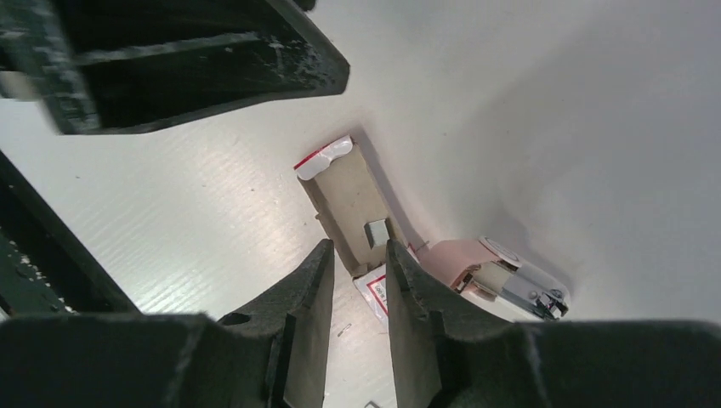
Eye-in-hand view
For alignment with the round label, the direction of travel is right.
In the gripper's forward direction, the gap from the tips to the round label measures 0.9 in.
